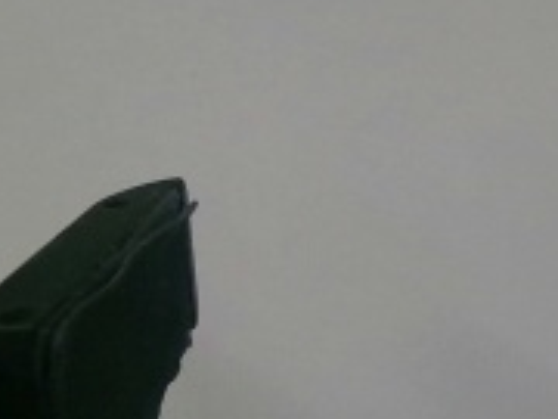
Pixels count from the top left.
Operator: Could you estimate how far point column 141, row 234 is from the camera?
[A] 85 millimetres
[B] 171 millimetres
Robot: A
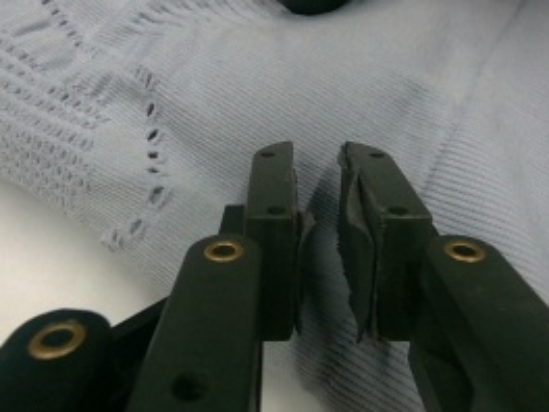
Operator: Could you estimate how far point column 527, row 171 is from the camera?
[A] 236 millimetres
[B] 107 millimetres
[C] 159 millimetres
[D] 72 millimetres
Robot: B
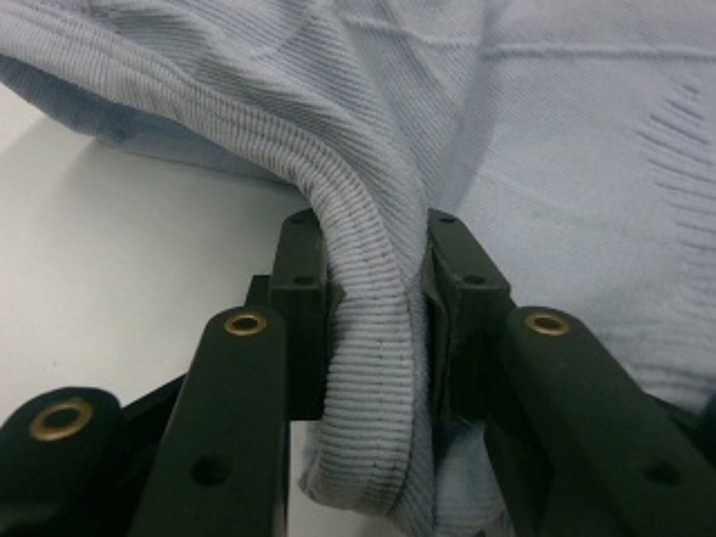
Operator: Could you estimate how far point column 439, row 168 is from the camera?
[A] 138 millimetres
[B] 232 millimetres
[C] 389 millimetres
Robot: A
